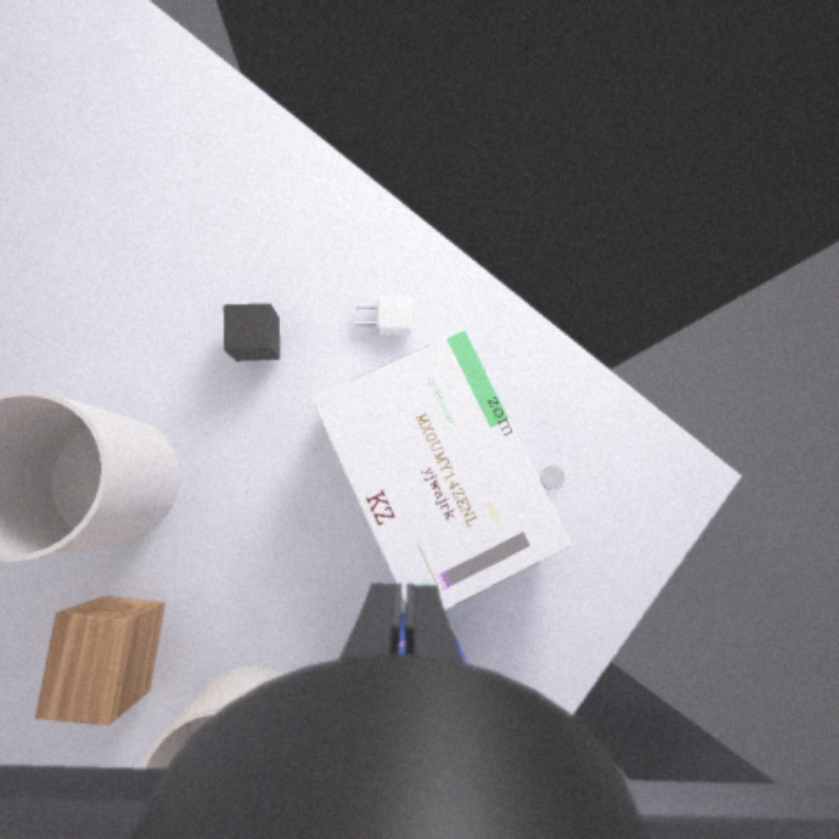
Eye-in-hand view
### gap between jaw tips and the mug at x=48, y=478? Answer in a sentence.
It measures 0.362 meters.

### gap between jaw tips and the plug? Answer in a sentence.
It measures 0.305 meters.

### gap between jaw tips and the coin? Answer in a sentence.
It measures 0.302 meters.

